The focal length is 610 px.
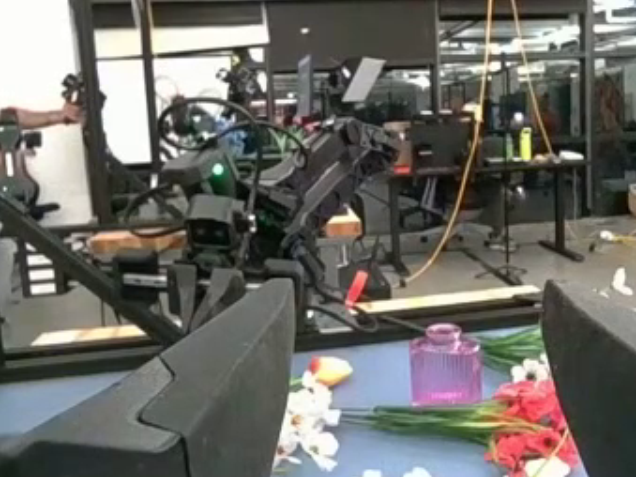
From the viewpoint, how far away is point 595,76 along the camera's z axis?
485.8 cm

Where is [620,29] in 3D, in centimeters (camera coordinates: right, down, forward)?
(253.8, -175.6, 478.4)

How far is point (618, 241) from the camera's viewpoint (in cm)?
453.6

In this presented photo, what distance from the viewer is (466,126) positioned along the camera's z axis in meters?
4.029

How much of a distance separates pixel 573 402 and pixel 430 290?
372.3 cm

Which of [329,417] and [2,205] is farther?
[2,205]

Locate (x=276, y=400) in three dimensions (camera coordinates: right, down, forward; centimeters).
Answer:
(-0.6, 2.4, 9.1)

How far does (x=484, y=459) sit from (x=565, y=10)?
16.344ft

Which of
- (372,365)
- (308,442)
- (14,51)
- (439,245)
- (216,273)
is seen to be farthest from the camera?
(439,245)

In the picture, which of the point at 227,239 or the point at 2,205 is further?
the point at 2,205

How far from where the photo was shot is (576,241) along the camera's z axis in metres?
4.624

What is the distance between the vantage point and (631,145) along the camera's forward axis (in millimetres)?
5005

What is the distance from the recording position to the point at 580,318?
0.089 m

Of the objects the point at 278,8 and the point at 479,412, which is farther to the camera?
the point at 278,8

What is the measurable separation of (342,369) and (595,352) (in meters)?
0.595

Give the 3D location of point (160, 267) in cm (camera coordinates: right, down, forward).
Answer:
(-15.7, 2.8, 63.2)

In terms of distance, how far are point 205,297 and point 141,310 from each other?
19.4cm

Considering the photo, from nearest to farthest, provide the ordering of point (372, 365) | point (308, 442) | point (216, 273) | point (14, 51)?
point (308, 442)
point (216, 273)
point (372, 365)
point (14, 51)

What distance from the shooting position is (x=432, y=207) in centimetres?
458.3

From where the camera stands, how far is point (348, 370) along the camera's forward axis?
668mm

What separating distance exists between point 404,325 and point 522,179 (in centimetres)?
427.7

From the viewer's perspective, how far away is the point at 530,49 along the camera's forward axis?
471.3 centimetres

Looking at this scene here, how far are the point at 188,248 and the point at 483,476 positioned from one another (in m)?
0.345
